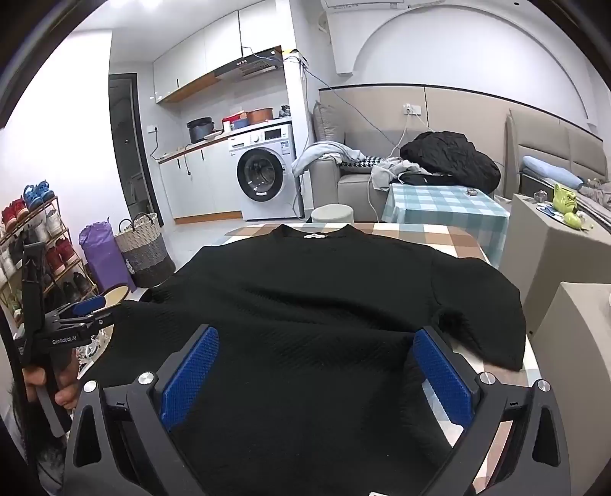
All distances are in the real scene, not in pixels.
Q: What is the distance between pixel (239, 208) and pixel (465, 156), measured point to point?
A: About 2176 mm apart.
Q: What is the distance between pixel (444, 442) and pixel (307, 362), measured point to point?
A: About 174 mm apart.
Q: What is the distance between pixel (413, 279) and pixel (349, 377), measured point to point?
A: About 207 mm apart.
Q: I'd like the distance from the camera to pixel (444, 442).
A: That's 135 mm.
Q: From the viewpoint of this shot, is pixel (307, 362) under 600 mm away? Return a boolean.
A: True
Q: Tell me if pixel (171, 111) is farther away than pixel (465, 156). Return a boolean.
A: True
